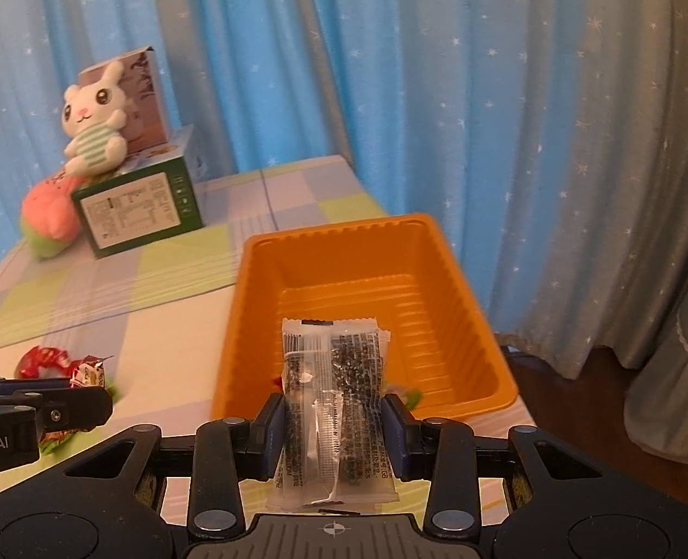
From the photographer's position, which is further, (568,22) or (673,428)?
(673,428)

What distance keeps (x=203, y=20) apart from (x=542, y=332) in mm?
1261

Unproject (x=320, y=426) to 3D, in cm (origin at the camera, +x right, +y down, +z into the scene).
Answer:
(-0.8, 4.9, 13.0)

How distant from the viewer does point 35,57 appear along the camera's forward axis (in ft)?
2.214

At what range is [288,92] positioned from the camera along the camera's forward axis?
844 mm

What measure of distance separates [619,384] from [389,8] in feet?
4.311

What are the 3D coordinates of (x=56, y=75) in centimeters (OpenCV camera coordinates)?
(-71.1, -52.8, 73.8)

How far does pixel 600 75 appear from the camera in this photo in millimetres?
710

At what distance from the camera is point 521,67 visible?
750mm

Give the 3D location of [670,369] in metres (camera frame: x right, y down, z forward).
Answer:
(0.917, 0.230, 0.849)

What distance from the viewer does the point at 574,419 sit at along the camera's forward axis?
3.535ft

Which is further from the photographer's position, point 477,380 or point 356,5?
point 356,5

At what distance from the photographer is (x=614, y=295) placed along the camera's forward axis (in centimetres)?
98.2

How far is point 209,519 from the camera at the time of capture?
0.179 feet

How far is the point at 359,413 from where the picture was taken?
13.4 cm

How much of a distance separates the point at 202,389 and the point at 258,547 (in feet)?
1.147

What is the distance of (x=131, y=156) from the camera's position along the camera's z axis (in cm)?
62.3

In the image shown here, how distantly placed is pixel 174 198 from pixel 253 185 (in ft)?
0.639

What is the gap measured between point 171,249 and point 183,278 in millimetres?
95

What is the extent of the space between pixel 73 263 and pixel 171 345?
348mm

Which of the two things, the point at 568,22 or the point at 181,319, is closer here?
the point at 181,319

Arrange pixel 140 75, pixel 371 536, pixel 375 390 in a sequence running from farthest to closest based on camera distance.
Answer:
pixel 140 75, pixel 375 390, pixel 371 536

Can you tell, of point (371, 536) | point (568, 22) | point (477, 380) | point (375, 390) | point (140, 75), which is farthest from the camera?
point (568, 22)
